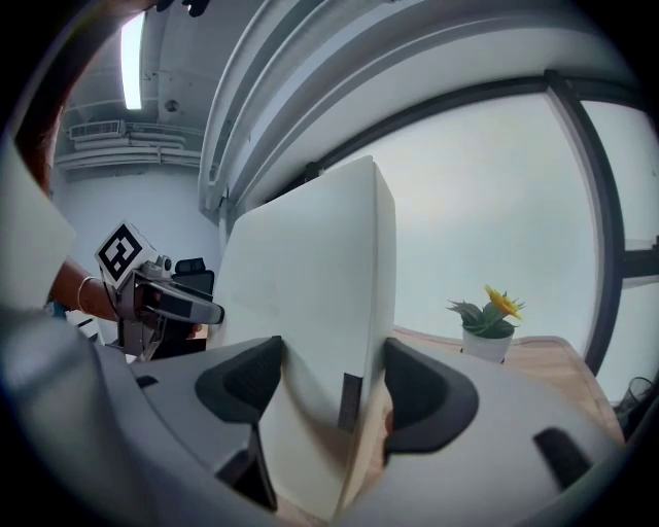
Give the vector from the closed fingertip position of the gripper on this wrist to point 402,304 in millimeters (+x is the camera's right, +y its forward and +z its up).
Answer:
(411, 728, -187)

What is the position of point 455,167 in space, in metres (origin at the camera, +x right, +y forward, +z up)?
(0.590, 0.556, 0.455)

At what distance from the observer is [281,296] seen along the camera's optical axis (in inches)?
4.03

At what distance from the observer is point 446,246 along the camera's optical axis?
644mm

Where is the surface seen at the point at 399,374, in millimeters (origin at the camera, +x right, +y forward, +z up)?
(34, 65, -57)

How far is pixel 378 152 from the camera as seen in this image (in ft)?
2.747

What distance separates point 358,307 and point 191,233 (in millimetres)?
2905

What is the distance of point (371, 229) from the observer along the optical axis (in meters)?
0.082

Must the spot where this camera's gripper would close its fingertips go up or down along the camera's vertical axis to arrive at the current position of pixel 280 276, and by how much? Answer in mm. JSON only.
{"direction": "up", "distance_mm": 43}

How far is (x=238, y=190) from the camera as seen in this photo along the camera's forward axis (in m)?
1.833

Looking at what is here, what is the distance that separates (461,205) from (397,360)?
81.8cm

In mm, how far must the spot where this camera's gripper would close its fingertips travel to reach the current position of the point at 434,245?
787

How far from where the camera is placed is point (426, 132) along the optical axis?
24.04 inches

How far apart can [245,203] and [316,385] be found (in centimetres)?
205.9

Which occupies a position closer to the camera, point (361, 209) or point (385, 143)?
point (361, 209)

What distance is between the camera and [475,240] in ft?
1.792

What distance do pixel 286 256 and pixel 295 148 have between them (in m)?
1.169

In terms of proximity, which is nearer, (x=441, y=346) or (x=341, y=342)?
(x=341, y=342)

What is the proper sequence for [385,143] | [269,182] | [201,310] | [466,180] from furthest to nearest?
[269,182], [385,143], [466,180], [201,310]

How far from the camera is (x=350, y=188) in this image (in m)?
0.095

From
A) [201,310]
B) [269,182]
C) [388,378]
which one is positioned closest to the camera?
[388,378]

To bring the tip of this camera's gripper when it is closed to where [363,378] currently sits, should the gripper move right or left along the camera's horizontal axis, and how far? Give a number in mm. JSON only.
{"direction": "right", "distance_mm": 23}

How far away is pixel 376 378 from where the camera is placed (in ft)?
0.235

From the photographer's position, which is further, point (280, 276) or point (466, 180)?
point (466, 180)

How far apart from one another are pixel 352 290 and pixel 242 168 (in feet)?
6.310

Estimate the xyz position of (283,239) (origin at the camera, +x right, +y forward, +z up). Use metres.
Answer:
(-0.035, 0.111, 0.017)

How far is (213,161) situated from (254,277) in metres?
3.094
